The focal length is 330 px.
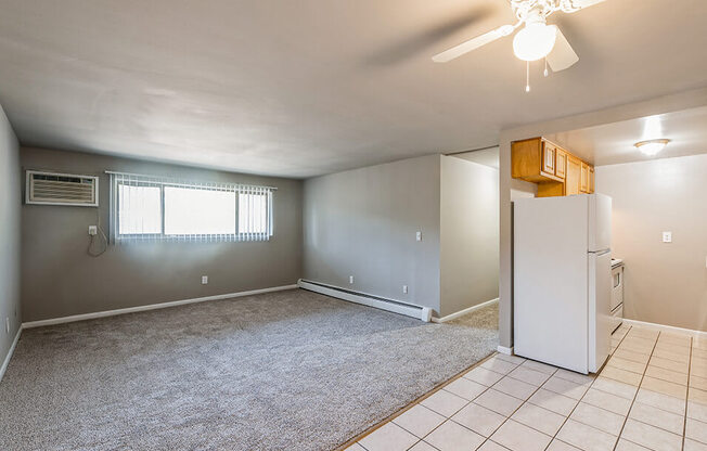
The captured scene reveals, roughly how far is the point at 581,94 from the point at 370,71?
162 centimetres

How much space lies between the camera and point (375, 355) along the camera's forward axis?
325 cm

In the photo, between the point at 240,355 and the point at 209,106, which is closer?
the point at 209,106

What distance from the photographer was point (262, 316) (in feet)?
15.3

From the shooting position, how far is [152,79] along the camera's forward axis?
2.25 metres

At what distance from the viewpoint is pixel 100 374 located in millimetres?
2816

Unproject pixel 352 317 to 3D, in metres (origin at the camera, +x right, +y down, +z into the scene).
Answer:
(-0.01, 1.29, 4.60)

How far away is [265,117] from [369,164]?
2.45 m

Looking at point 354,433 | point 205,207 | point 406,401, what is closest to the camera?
point 354,433

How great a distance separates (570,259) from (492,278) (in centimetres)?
250

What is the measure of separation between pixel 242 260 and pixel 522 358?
15.2 ft

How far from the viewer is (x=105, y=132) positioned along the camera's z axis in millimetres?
3479

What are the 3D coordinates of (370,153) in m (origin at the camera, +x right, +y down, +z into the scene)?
(0.23, -0.98, 4.46)

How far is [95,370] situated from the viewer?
2.90 meters

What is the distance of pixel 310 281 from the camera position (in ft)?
21.4

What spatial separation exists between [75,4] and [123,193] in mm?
3885

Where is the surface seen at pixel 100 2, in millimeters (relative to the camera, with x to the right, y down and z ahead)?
(-1132, -997, 1465)

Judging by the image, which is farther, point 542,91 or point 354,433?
point 542,91

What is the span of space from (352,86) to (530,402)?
8.63 ft

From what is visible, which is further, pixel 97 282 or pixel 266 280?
pixel 266 280

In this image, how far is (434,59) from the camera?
149 cm

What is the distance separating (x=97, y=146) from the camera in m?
4.08

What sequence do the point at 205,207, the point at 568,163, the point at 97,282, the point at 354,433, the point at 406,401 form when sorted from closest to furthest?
the point at 354,433, the point at 406,401, the point at 568,163, the point at 97,282, the point at 205,207
